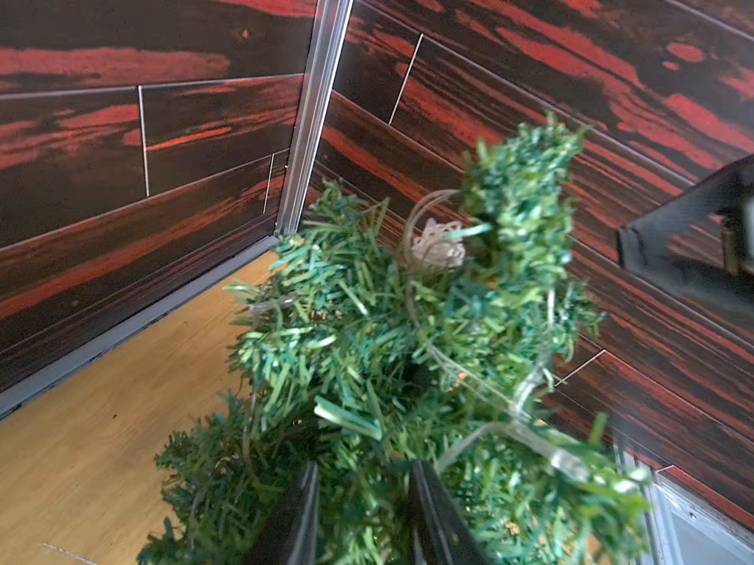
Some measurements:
How far is the small tree from me, looking through this camera? Use cm. Just the number. Answer: 12.4
Q: lateral offset of the small tree from the end effector's fingertips. Use cm. Just the number. Use signs: + is left. Answer: -1.3
Measure how far the small tree sits above or below the gripper's centerline in the wrist view. Use cm. Just the number. Positive means down. Answer: -1.4
